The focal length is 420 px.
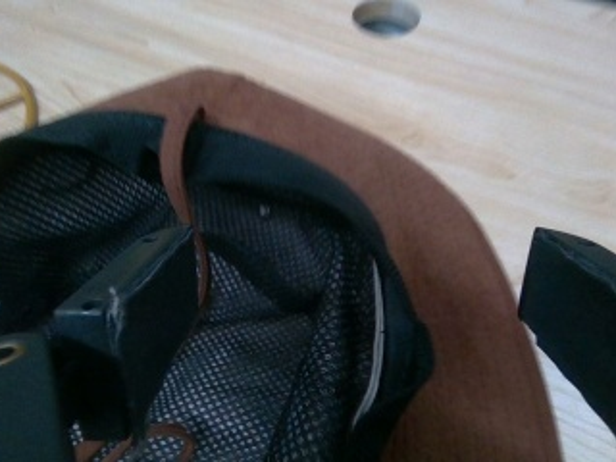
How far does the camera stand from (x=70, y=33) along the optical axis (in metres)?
0.318

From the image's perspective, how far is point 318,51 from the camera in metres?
0.294

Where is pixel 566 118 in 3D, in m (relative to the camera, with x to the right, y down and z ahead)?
(0.159, -0.069, 0.252)

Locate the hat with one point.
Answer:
[459, 231]

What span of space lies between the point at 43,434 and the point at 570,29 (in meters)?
0.372

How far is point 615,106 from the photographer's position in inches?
10.04

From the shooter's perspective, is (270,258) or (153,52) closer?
(270,258)

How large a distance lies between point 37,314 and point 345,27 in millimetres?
267

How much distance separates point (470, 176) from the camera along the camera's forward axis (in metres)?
0.231

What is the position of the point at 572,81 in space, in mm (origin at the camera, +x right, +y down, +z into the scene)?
(173, -98, 268)

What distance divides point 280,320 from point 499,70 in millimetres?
226

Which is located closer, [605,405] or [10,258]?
[605,405]

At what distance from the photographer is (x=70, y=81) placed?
0.287 metres

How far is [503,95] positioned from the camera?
0.865 ft

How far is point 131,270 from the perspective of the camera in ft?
0.245

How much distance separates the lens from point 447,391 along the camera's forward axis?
16.0 centimetres

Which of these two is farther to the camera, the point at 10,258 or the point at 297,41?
the point at 297,41

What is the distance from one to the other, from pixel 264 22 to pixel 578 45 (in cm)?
22.6
